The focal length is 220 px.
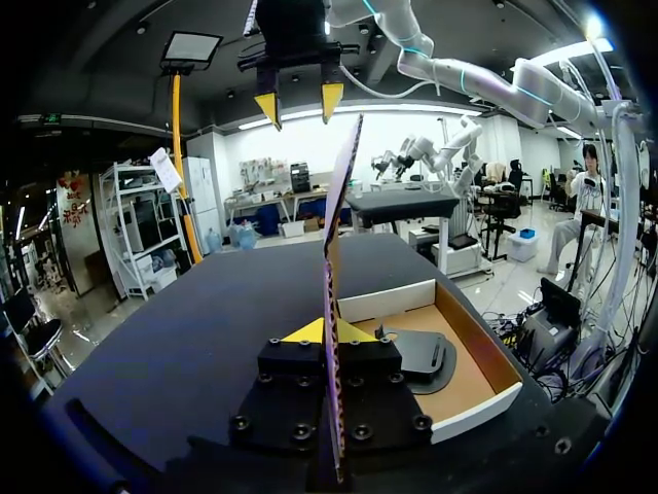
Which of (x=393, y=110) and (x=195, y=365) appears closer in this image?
(x=195, y=365)

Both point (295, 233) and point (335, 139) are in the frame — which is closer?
point (295, 233)

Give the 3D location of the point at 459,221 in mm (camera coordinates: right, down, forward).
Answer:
(1161, -182, 1721)

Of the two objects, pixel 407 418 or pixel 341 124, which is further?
pixel 341 124

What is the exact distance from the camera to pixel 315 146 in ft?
14.949

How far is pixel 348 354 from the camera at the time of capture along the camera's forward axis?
0.248 feet

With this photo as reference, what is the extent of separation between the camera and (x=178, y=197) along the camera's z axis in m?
3.070

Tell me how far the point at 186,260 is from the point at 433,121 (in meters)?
6.048

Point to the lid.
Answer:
(331, 319)

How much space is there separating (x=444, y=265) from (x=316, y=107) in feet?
13.489

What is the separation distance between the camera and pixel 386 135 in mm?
4512

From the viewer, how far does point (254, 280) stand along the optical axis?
46.0 cm

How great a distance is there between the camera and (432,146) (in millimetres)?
1237

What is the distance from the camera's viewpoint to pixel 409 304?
274 mm

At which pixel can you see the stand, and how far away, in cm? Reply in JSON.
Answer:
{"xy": [422, 355], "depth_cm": 17.0}

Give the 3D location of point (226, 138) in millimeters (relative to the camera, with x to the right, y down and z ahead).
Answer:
(-2538, -2524, 4437)

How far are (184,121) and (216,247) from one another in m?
2.729

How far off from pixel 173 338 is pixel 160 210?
148.78 inches

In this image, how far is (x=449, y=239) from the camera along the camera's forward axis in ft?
5.604
